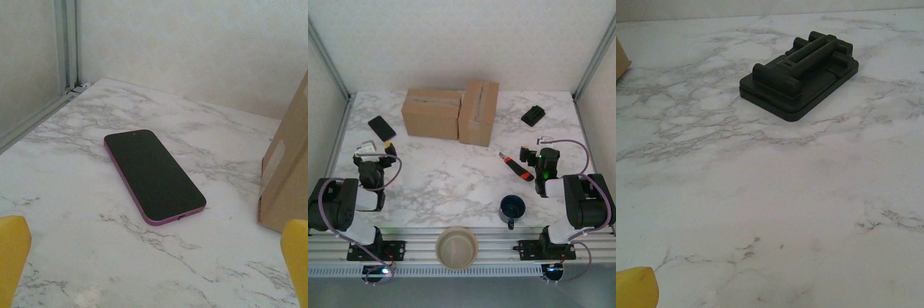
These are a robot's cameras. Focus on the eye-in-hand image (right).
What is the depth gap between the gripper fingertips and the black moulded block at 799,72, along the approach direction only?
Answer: around 0.199 m
